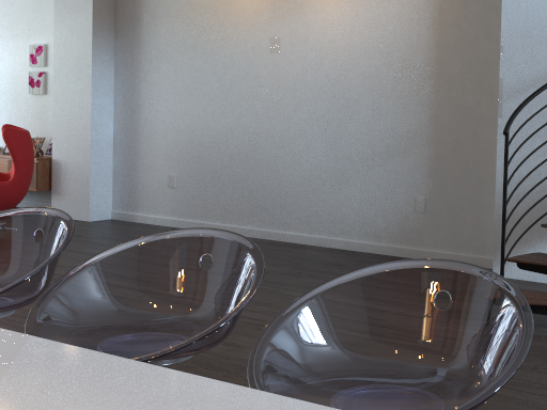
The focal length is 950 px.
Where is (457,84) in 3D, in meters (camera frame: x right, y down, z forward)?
(1.51, -0.99, 7.66)

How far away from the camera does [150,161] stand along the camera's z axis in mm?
9950

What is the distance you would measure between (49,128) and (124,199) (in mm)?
1392

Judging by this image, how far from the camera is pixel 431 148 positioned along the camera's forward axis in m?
7.86

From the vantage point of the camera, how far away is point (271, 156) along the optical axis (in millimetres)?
8941

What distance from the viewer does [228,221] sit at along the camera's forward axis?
934 cm

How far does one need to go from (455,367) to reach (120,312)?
0.86 m

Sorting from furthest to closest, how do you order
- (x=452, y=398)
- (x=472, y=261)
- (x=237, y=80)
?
(x=237, y=80) > (x=472, y=261) > (x=452, y=398)

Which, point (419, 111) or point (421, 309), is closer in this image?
point (421, 309)

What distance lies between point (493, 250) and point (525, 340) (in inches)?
240

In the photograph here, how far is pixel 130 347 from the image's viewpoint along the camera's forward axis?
214 cm

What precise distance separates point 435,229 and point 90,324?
5.91m

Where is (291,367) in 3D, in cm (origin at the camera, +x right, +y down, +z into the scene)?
(4, 31, 184)

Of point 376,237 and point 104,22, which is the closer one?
point 376,237

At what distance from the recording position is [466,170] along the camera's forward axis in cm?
767

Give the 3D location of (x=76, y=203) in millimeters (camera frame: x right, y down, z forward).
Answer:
(-2044, -26, 10236)

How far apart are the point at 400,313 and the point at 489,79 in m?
5.86

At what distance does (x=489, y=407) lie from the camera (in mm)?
4159

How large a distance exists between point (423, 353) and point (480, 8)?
6047mm

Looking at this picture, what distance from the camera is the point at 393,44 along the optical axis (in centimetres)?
801

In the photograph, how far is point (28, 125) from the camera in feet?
36.5

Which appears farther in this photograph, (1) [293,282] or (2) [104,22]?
(2) [104,22]

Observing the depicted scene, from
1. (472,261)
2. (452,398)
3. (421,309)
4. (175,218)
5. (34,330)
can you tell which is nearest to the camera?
(452,398)
